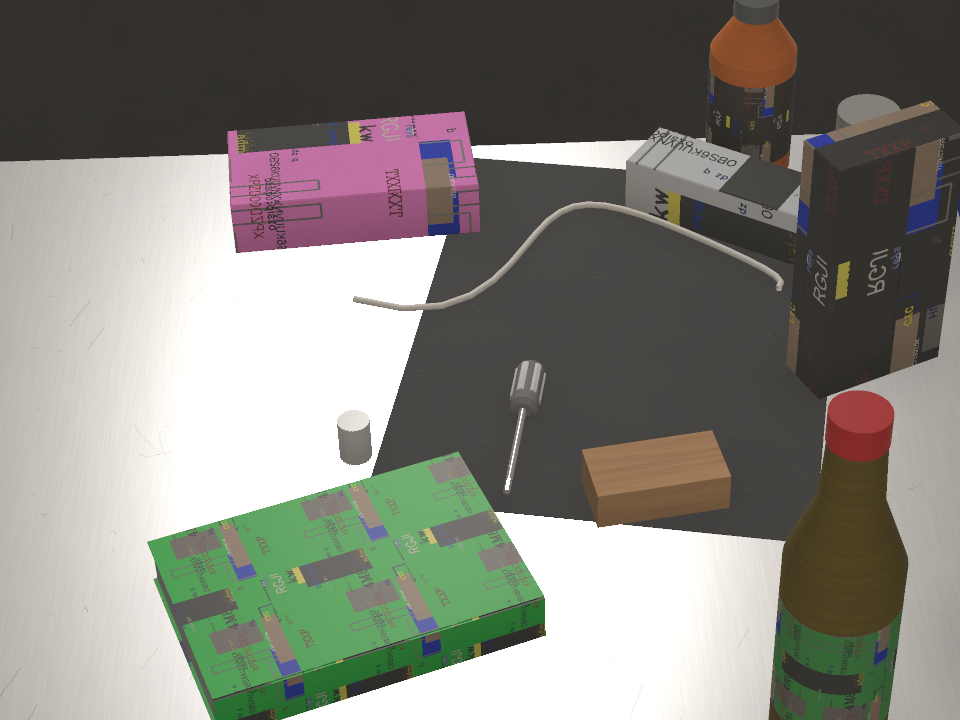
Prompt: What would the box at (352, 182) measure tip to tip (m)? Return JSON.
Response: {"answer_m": 0.16}

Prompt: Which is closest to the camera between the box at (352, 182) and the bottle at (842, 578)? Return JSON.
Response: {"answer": "bottle"}

